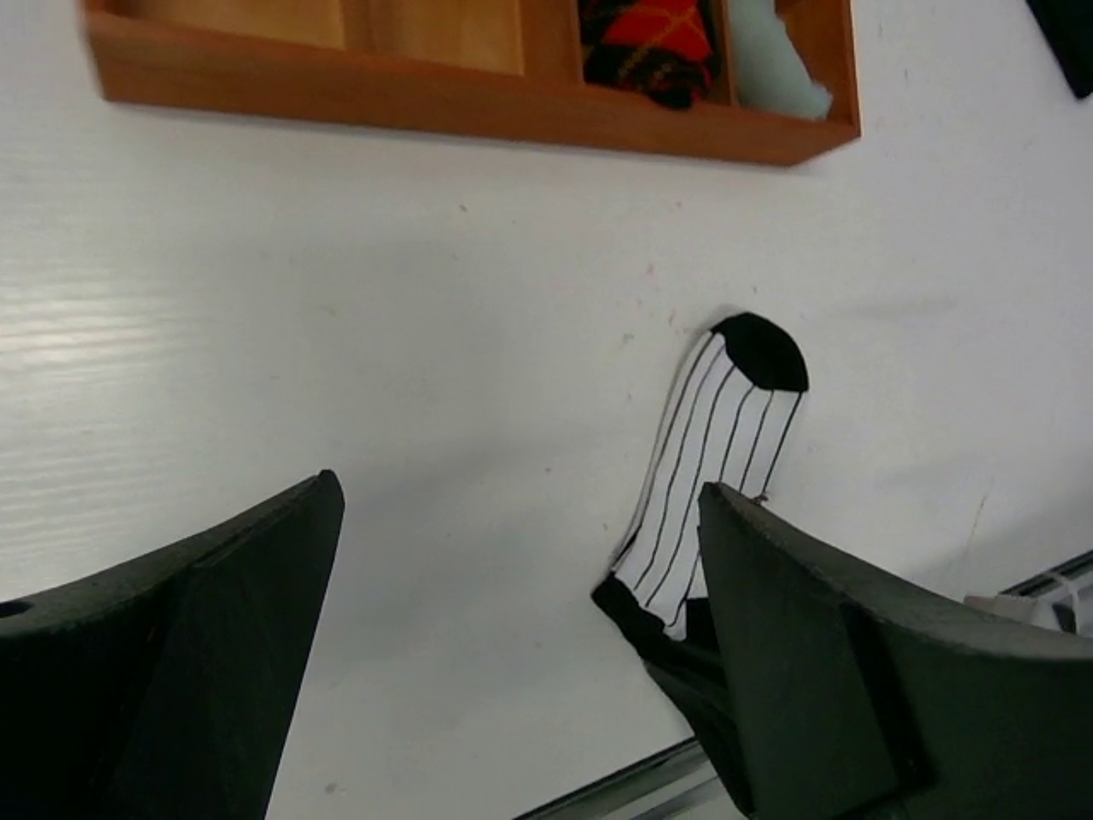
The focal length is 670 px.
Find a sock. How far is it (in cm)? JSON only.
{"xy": [742, 383], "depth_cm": 37.5}
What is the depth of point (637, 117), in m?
0.298
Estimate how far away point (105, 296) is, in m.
0.237
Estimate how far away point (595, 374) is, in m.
0.331
